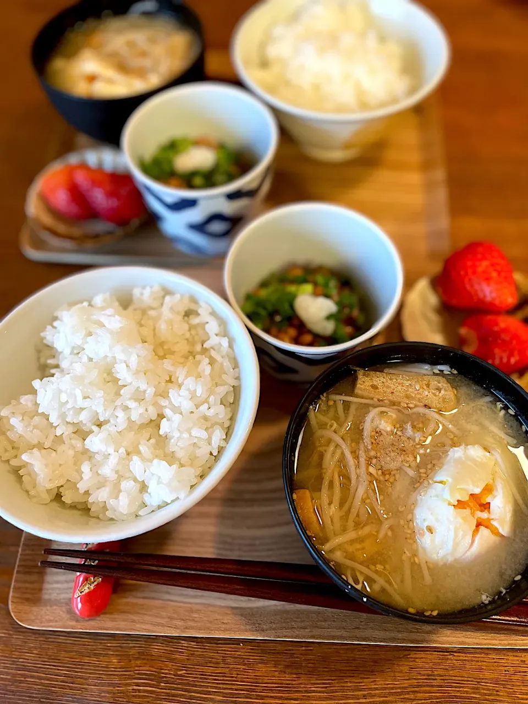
Camera-to-dark brown chopstick at (223, 584) range? I need it in centimetres. Tell me briefly. -> Close to 35.0 centimeters.
Depth reading at the spot at pixel (322, 216)? I need it in centimetres. Tell me briefly. -> Close to 41.2 centimeters.
Taking the fried tofu slice at (407, 389) as the closer one, how much farther is the blue and white patterned cup at (314, 249)? I need it in centimetres. Answer in a sentence. -> It's 6.9 centimeters deeper.
Tell me how far it is between the dark brown chopstick at (223, 584) and the red chopstick rest at (93, 586). I need it in centimetres. Tell me briefly. -> Straight line: 6.0 centimeters.
I want to know how far the red chopstick rest is from the camera. I need it in centimetres. Tell me briefly. -> 35.5 centimeters.
Report the depth value at the poached egg at (464, 507). I need it in centimetres. Answer in a sentence. -> I'd say 33.2 centimeters.
From this vantage point, how far off is the spot at pixel (265, 416)? I need it in centimetres. Answer in a sentence. -> Its depth is about 40.7 centimeters.
In three-dimensional space, how far apart are the poached egg at (464, 507) and the blue and white patterned cup at (314, 249)? I need it in centimetres. Tell me briefly. -> Estimated: 16.8 centimeters.
